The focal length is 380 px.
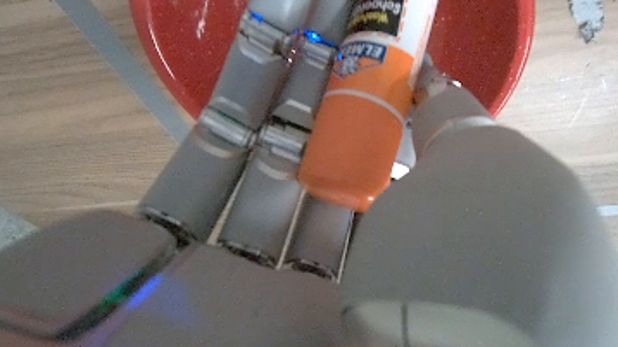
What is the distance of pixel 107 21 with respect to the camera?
235 millimetres

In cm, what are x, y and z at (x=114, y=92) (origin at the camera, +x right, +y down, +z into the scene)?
(-12.2, -4.9, 27.9)

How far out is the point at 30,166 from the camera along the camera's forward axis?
1.178 ft

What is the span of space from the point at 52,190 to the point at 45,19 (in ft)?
0.625

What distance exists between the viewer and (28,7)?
0.237m

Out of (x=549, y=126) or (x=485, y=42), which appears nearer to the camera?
(x=485, y=42)

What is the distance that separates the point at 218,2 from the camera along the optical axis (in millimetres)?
198

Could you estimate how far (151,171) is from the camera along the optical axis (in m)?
0.346

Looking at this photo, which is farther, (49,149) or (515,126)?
(49,149)

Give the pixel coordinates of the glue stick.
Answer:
(378, 44)

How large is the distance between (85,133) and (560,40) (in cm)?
32.7

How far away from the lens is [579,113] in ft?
0.760

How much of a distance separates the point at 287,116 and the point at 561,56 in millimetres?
185

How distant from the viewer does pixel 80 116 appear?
301 mm

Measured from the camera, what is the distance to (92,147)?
32.9cm

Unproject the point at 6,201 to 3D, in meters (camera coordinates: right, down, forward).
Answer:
(-0.269, 0.024, 0.408)

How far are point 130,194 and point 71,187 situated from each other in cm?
4.7
